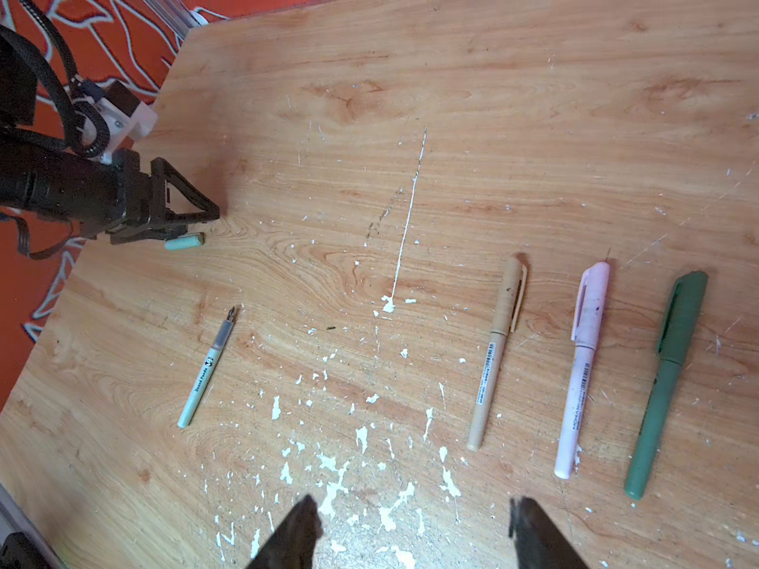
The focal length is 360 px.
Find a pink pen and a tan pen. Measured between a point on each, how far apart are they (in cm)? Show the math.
Pink pen: at (596, 276), depth ≈ 25.2 cm
Tan pen: at (510, 291), depth ≈ 27.9 cm
Gap in the image plane ≈ 5.4 cm
Depth gap = 27.9 - 25.2 = 2.7 cm
Total distance = √(gap in the image plane² + depth gap²) = √(5.4² + 2.7²) = 6.0 cm
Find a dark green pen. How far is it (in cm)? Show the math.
Pixel: (690, 287)
Opposite edges: (627, 495), (694, 271)
Apparent size = √((694 - 627)² + (495 - 271)²) = 234 px
Actual size ≈ 13.8 cm
Distance from the camera = focal length × actual size / apparent size = 360 × 13.8 / 234 = 21.2 cm
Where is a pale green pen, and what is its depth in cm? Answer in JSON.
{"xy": [228, 323], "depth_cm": 38.6}
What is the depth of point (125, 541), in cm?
36.4
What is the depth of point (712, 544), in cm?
20.0
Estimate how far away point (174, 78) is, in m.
0.607
